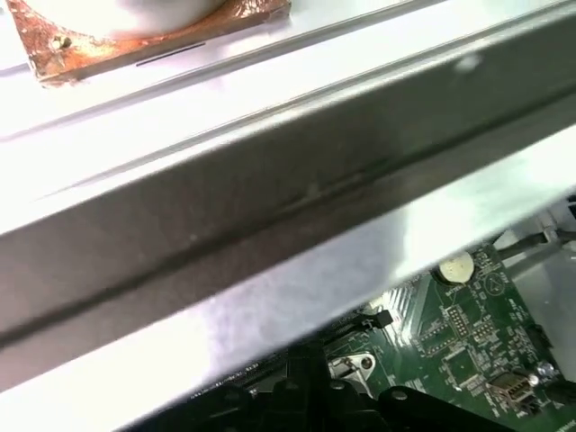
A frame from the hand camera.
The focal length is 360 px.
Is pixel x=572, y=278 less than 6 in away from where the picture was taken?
no

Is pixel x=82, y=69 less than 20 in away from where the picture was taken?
yes

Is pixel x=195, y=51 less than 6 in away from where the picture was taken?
no

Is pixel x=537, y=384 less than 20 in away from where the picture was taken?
yes

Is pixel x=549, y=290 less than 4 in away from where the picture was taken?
no

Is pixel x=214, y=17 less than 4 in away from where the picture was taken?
no

